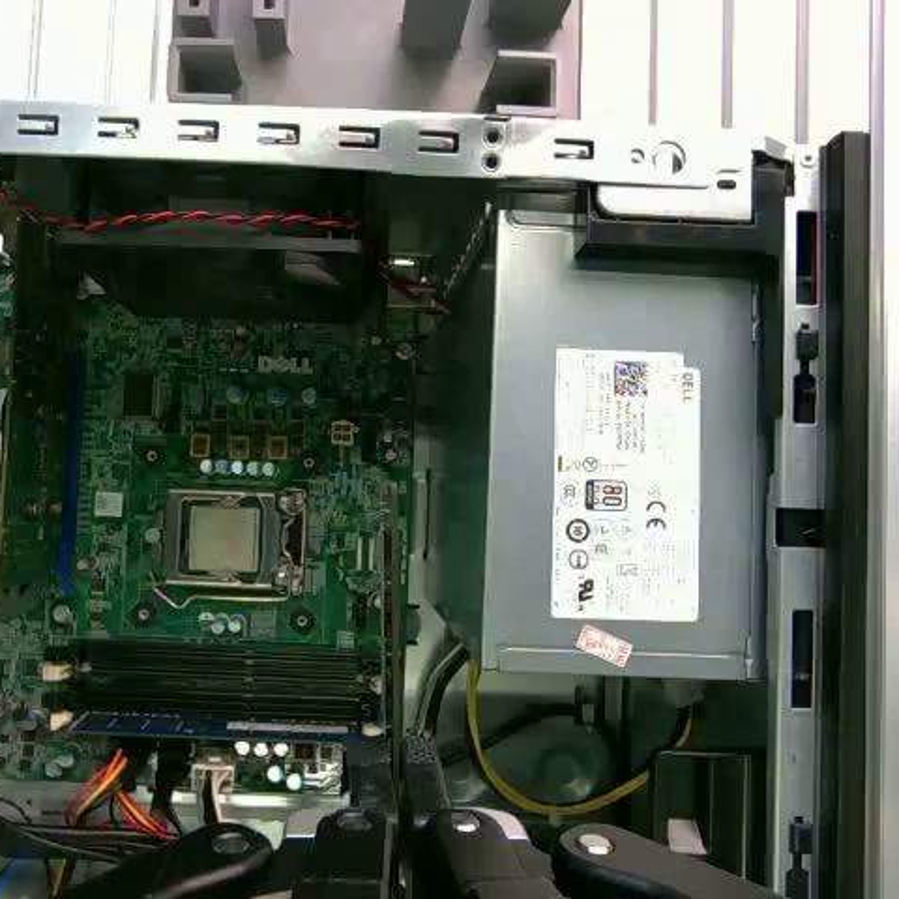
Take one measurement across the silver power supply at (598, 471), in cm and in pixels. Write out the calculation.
Actual span ≈ 11.6 cm
Edges: (595, 673), (602, 270)
Span in the image = sqrt((602 - 595)^2 + (673 - 270)^2) = 403 px
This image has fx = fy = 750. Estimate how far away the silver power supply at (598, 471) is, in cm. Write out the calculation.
Depth = focal length * actual span / span in the image = 750 * 11.6 / 403 = 21.6 cm
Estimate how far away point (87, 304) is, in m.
0.357
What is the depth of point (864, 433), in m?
0.197
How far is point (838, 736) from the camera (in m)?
0.195
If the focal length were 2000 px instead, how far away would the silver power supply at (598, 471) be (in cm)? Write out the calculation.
Depth = focal length * actual span / span in the image = 2000 * 11.6 / 403 = 57.6 cm
